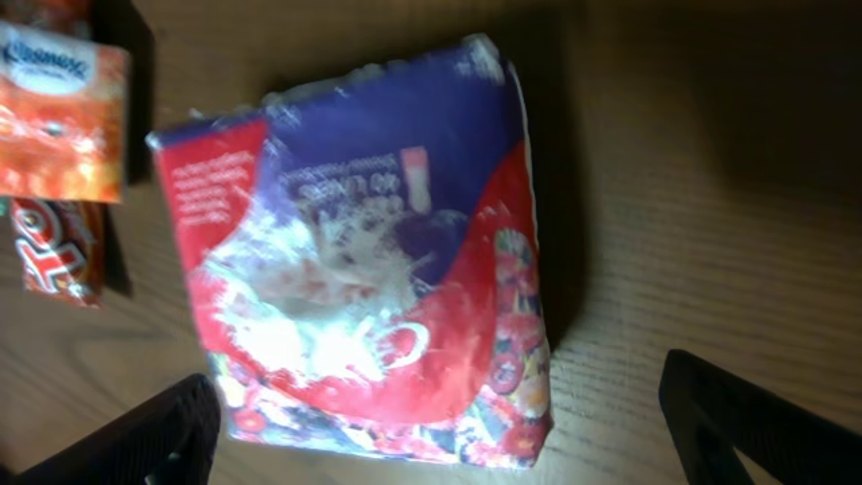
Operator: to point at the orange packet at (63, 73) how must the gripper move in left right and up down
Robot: The offset is 15.9 cm to the left and 5.9 cm up.
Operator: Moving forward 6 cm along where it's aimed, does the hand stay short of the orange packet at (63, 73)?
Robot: yes
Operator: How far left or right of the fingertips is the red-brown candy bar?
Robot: 19.7 cm to the left.
